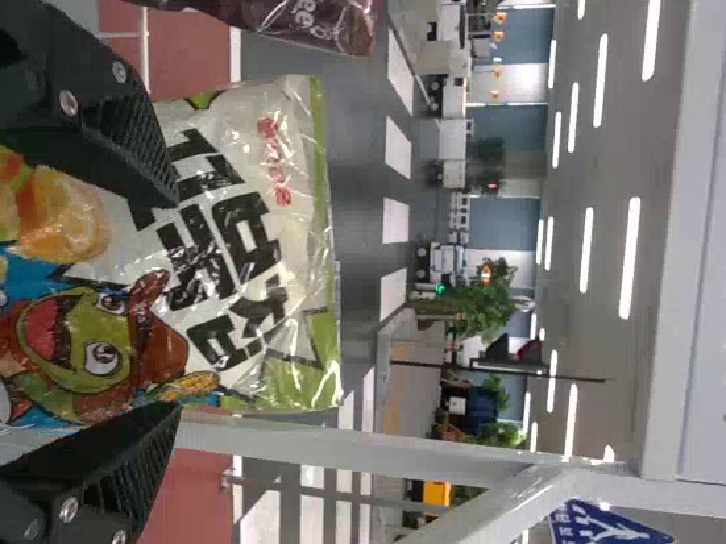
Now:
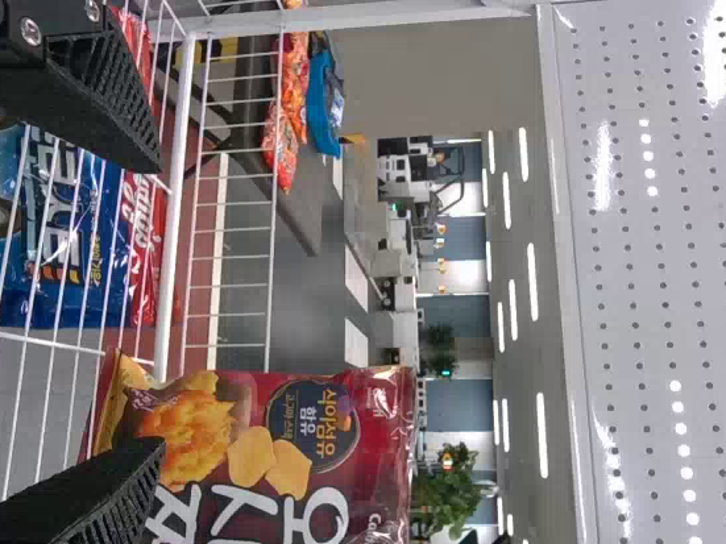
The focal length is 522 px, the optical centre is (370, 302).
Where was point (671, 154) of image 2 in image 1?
out of view
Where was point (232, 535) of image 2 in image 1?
out of view
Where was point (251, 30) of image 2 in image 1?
out of view
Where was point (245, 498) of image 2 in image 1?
out of view
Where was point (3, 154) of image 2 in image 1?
out of view
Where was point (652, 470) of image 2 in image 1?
out of view
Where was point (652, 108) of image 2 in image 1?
out of view
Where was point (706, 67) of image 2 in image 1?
out of view
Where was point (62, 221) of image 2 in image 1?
out of view
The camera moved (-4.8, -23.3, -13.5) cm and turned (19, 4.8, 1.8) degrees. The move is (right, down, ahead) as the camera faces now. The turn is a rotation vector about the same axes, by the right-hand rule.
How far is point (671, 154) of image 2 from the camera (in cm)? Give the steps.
Same point in image 1: out of view, so can't triangulate
Depth by eye ≈ 42.5 cm
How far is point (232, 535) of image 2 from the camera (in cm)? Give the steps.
Same point in image 1: out of view, so can't triangulate
Depth by eye ≈ 35.5 cm
